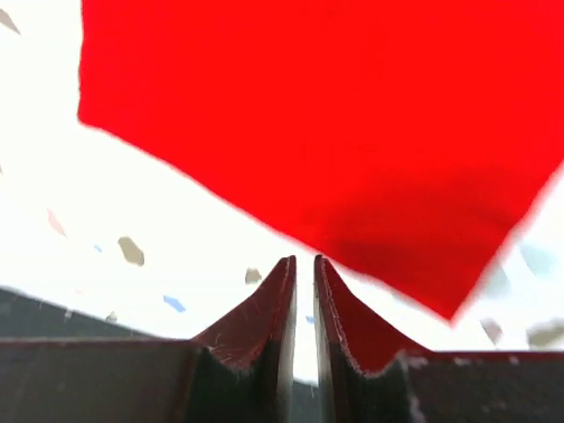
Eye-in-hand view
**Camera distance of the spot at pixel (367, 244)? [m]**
0.159 meters

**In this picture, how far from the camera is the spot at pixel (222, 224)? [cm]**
17.9 centimeters

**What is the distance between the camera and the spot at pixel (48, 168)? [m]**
0.197 meters

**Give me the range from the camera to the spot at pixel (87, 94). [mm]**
170 millimeters

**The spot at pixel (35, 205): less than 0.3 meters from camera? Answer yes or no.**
yes

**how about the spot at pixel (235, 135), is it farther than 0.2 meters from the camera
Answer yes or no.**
no

